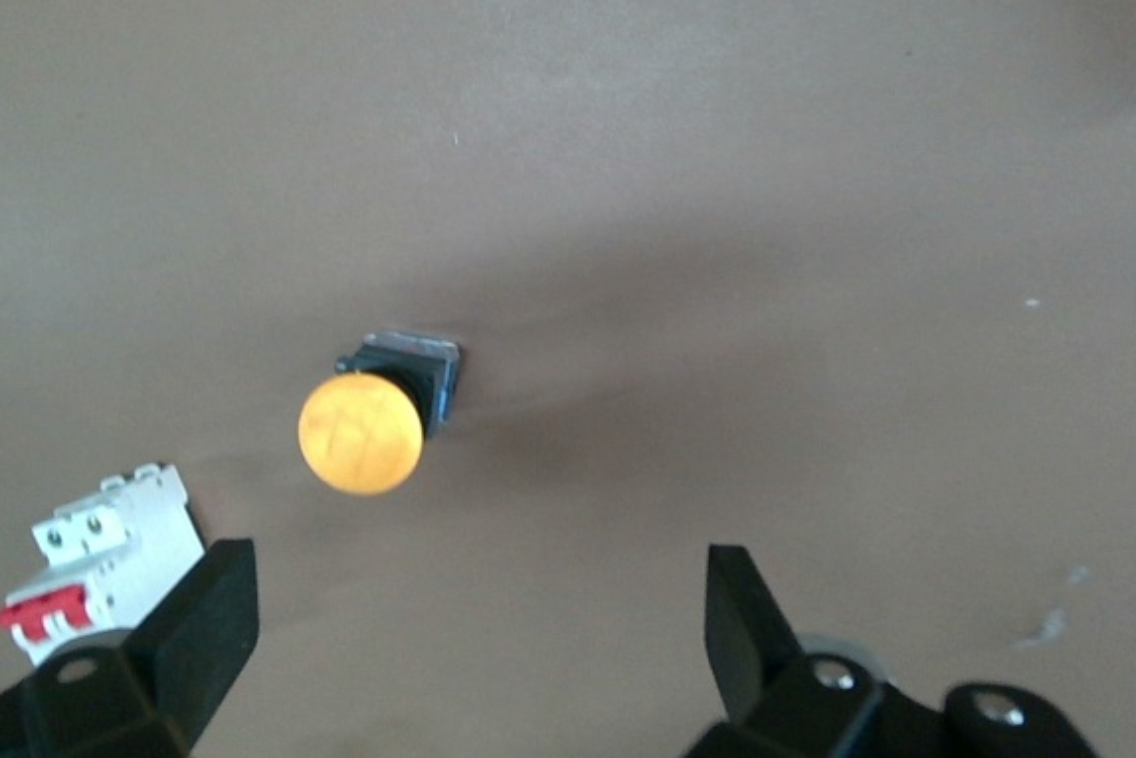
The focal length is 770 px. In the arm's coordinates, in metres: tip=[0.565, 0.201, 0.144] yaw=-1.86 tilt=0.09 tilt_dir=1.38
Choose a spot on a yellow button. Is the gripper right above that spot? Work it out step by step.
Yellow button: at (361, 432)
Where the gripper would land: (540, 387)
Error right in the image ≈ -0.050 m
Error up in the image ≈ 0.006 m (measured parallel to the ground, though from here the point appears below the landing spot)
Image right, in the arm's axes = (cos(yaw), sin(yaw)) = (cos(-1.86), sin(-1.86)) = (-0.285, -0.958)
Image up, in the arm's axes = (-sin(yaw), cos(yaw)) = (0.958, -0.285)
Move = error right × image right + error up × image up = -0.050 × (-0.285, -0.958) + 0.006 × (0.958, -0.285) = (0.020, 0.046) m
New position = tip + move = (0.565, 0.201) + (0.020, 0.046) = (0.585, 0.247) m
Distance to move = √(0.020² + 0.046²) = 0.050 m
Lined up (within 0.02 m)? 0.050 ≥ 0.02, so no
